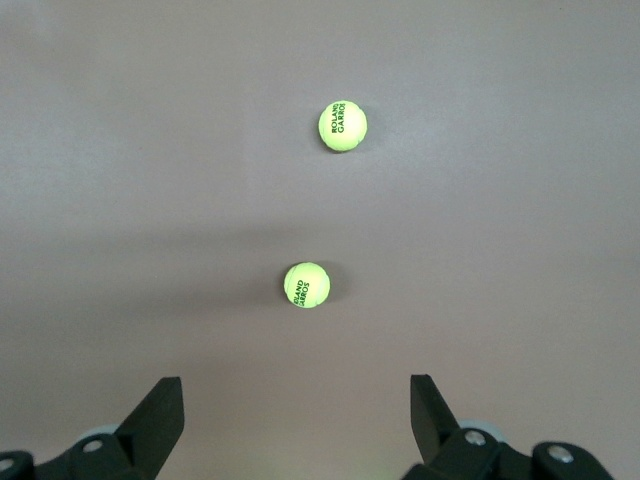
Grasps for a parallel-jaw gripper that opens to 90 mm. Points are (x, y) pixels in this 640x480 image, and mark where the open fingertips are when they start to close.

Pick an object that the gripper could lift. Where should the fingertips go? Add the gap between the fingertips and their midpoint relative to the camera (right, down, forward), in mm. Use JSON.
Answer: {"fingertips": [[314, 114], [369, 140]], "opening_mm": 87, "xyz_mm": [29, -163, 551]}

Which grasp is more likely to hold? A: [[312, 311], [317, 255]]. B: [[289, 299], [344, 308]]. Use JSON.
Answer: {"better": "A", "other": "slips"}

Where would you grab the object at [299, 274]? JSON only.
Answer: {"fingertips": [[278, 279], [335, 286]]}

